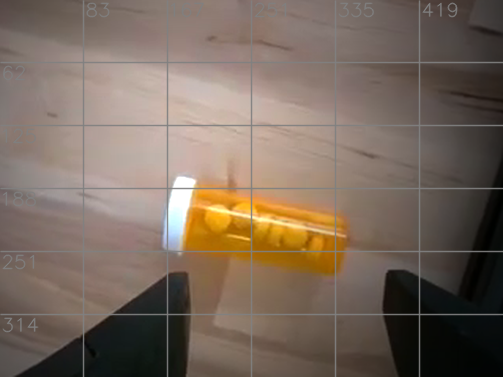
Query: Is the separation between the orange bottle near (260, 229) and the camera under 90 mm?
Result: No.
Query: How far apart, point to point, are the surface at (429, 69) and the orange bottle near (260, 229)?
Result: Approx. 86 mm.
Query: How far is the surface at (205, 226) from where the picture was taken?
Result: Approx. 181 mm.
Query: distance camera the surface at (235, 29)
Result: Approx. 193 mm.
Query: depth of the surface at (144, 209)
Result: Approx. 200 mm.
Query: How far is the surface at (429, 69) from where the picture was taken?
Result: Approx. 191 mm.
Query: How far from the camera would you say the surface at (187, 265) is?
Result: Approx. 202 mm.
